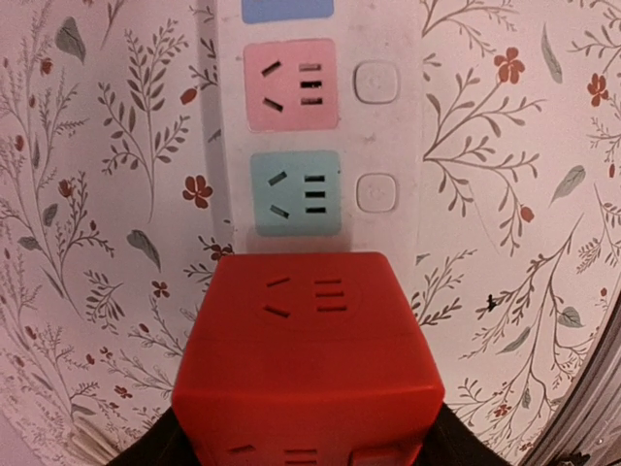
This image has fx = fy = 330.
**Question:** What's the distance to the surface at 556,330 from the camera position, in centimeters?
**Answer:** 17.7

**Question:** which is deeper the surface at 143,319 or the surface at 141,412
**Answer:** surface at 141,412

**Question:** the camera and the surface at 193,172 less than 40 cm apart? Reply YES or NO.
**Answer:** YES.

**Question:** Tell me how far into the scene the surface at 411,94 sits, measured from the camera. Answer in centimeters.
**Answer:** 11.1

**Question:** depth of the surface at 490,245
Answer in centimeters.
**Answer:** 16.0

